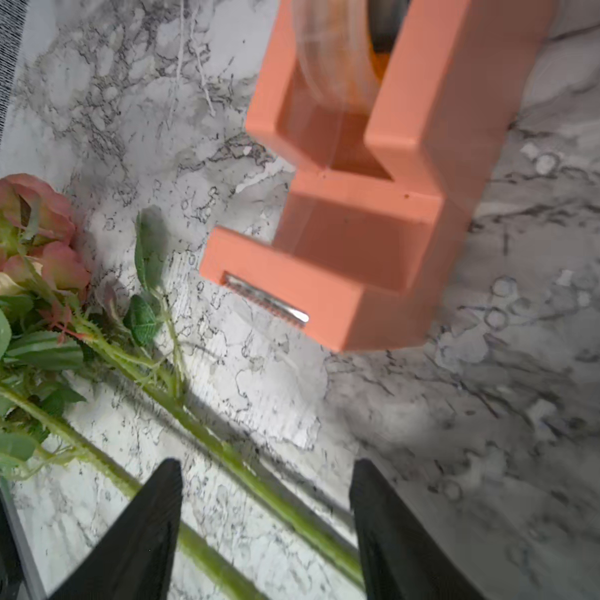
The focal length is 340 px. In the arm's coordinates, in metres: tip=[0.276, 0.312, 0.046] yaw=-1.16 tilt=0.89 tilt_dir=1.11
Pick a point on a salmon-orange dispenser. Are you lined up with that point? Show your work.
Salmon-orange dispenser: at (390, 136)
Where the gripper would land if it went straight down: (328, 455)
Gap right in the image ≈ 0.046 m
Gap up in the image ≈ 0.068 m
Image right, in the arm's axes = (cos(yaw), sin(yaw)) = (cos(-1.16), sin(-1.16)) = (0.399, -0.917)
Image up, in the arm's axes = (-sin(yaw), cos(yaw)) = (0.917, 0.399)
Move = gap right × image right + gap up × image up = 0.046 × (0.399, -0.917) + 0.068 × (0.917, 0.399) = (0.081, -0.015) m
New position = tip + move = (0.276, 0.312) + (0.081, -0.015) = (0.357, 0.297) m
Distance to move = √(0.081² + (-0.015)²) = 0.082 m
Lined up (within 0.02 m)? 0.082 ≥ 0.02, so no
